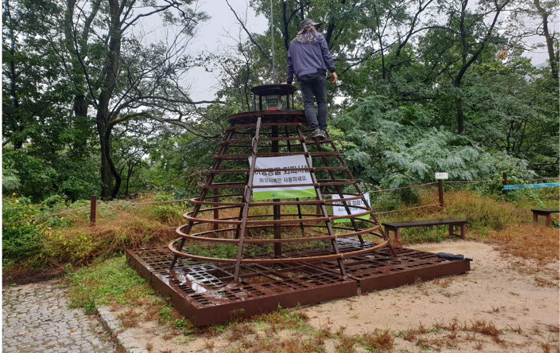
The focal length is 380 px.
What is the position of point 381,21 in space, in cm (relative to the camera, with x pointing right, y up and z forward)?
(427, 652, 1597)

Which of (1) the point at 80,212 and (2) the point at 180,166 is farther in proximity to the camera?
(2) the point at 180,166

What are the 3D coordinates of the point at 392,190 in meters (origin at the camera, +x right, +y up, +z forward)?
(2.78, -0.34, 9.38)

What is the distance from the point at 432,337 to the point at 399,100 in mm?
13611

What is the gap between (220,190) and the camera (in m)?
11.6

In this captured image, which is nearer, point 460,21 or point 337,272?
point 337,272

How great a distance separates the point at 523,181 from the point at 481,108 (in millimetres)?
5787

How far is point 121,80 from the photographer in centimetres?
1274

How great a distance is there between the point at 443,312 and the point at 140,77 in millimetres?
11489

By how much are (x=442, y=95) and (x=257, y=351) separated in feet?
50.3

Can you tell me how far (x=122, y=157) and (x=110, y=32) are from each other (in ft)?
15.8

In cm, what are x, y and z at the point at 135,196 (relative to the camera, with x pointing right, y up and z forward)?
(-533, -76, 1406)

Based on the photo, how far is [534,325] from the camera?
11.1 ft

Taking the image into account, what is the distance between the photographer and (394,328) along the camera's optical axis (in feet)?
11.0

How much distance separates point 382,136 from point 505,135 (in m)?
7.54

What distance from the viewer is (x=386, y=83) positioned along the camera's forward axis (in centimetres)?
1530

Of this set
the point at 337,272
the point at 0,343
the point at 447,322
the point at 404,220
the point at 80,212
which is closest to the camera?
the point at 0,343

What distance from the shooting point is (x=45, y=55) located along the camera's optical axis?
38.5 feet

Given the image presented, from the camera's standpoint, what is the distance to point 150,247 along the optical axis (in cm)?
661

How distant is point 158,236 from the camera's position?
720 cm

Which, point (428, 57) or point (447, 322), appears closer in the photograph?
point (447, 322)

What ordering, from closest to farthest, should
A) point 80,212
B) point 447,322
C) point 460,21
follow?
point 447,322
point 80,212
point 460,21

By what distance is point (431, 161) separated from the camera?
10.6 m
